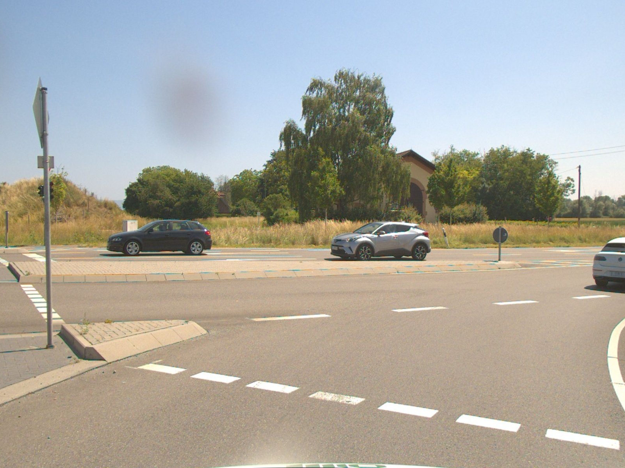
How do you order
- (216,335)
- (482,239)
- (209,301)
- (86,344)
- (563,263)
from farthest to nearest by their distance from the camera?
(482,239) > (563,263) > (209,301) > (216,335) > (86,344)

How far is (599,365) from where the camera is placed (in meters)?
7.76

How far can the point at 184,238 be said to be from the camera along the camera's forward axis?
84.9ft

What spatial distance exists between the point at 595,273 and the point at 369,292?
23.1 feet

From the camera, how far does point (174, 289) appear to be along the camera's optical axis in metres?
14.7

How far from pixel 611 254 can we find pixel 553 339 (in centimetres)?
924

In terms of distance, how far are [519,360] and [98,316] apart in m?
6.62

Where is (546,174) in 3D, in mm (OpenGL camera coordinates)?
(18077, 4411, -49074)

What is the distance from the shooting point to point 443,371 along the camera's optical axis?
701cm

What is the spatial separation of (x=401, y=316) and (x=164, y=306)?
4.35 metres

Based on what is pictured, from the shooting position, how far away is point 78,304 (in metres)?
11.6

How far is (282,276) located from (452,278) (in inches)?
202

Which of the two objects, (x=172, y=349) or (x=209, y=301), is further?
(x=209, y=301)

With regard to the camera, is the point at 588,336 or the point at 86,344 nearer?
the point at 86,344

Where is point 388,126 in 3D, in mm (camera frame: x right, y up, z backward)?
(7706, 10519, -64522)

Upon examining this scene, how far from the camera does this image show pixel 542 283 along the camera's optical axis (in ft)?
61.2

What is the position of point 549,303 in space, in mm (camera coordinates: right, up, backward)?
(5294, -1474, -14189)

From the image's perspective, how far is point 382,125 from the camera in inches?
2517

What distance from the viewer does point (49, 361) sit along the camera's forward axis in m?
6.85

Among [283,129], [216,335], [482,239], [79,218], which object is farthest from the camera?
[283,129]

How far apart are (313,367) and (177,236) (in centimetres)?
1958

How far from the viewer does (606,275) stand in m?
17.5

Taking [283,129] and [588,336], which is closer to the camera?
[588,336]
